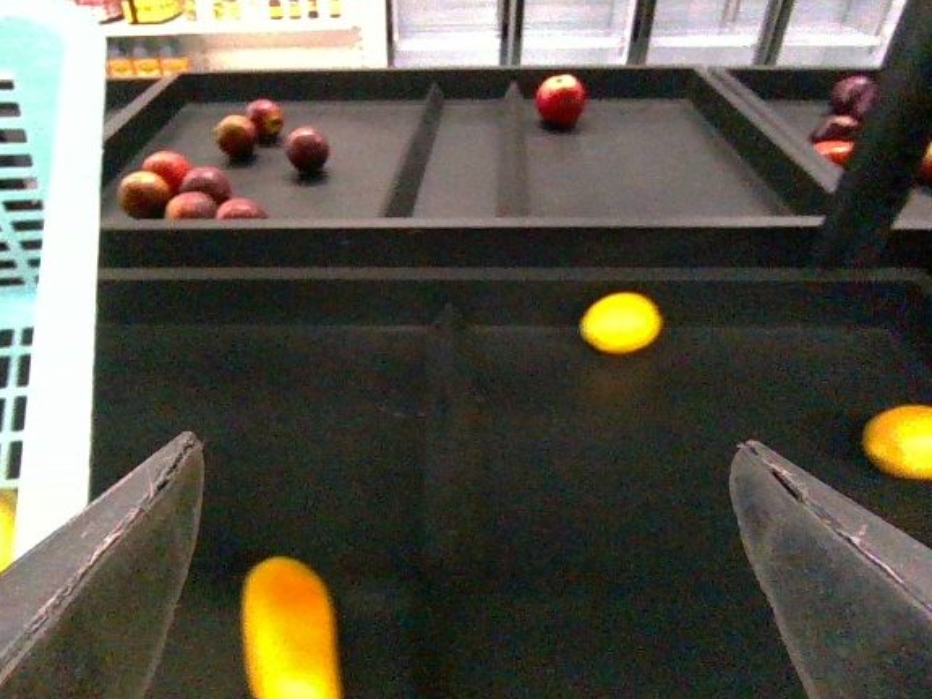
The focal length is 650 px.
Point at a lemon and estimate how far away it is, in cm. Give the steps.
Position in the image: (619, 321)
Edges: (581, 322), (662, 322)
Size in the image = 662 − 581 = 81 px
Actual size ≈ 8.7 cm
Distance = focal length × actual size / size in the image = 650 × 8.7 / 81 = 69.8 cm
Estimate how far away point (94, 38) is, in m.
0.276
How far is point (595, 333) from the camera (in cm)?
70.7
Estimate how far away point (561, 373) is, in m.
0.688
